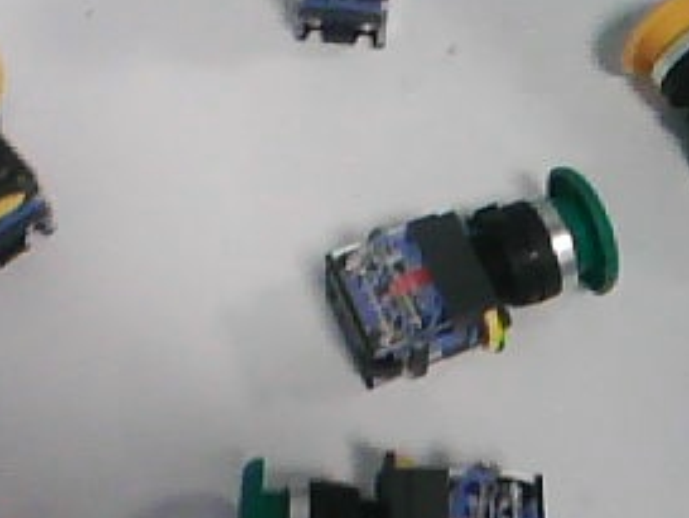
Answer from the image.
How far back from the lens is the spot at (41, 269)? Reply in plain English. The distance from the camera to the spot at (41, 269) is 14.5 in.
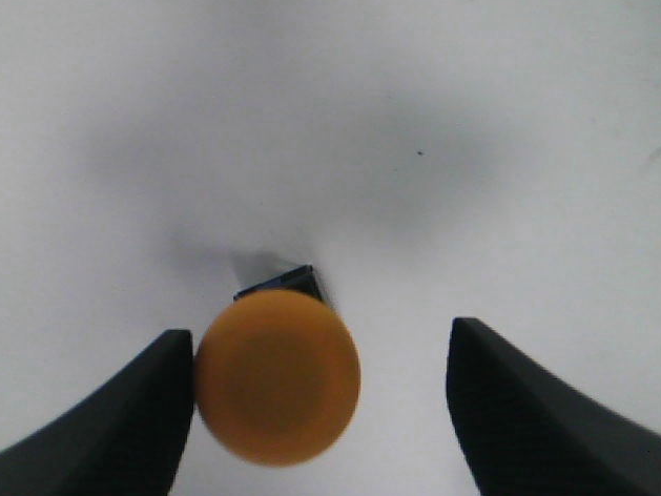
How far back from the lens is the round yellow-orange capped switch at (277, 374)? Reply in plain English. The distance from the camera to the round yellow-orange capped switch at (277, 374) is 4.7 in.
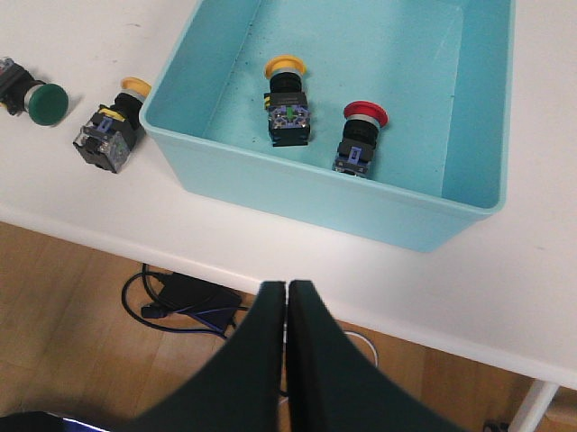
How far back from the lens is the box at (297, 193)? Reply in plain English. The distance from the camera to the box at (297, 193) is 12.5 in.
